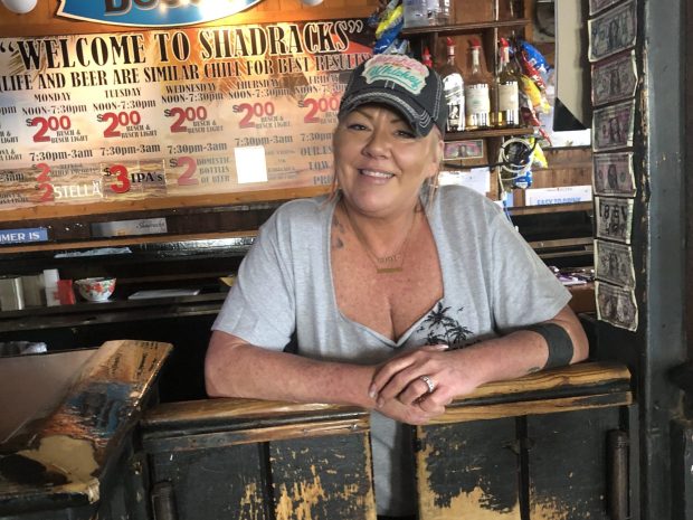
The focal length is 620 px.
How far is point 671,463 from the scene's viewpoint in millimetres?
1100

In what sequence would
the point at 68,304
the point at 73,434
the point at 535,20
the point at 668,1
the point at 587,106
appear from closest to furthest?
the point at 73,434, the point at 668,1, the point at 587,106, the point at 68,304, the point at 535,20

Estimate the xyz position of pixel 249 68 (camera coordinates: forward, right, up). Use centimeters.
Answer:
(369, -58, 115)

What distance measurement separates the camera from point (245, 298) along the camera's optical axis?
4.00 feet

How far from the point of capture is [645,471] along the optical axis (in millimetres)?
1106

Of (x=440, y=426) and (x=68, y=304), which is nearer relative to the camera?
(x=440, y=426)

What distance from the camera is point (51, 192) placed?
3707mm

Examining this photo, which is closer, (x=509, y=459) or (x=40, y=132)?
(x=509, y=459)

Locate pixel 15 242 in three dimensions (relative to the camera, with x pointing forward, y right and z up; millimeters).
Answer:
(3717, -1999, 108)

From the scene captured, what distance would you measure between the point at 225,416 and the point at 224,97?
3.04 metres

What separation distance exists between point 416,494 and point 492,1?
2830 millimetres

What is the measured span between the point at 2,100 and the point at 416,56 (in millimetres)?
2415

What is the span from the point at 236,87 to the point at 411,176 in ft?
8.76

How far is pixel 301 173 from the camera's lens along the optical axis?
3844mm

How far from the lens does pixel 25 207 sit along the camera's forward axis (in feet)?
12.2

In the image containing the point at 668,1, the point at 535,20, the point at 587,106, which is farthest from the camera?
the point at 535,20

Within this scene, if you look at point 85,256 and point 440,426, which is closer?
point 440,426

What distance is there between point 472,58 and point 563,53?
2.00 meters

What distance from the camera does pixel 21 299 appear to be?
10.9ft

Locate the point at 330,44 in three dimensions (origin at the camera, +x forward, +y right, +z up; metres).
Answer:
(3.71, -0.10, 1.30)

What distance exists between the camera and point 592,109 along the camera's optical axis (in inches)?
45.7

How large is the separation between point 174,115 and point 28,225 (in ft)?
3.63

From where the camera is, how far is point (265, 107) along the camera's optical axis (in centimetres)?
375
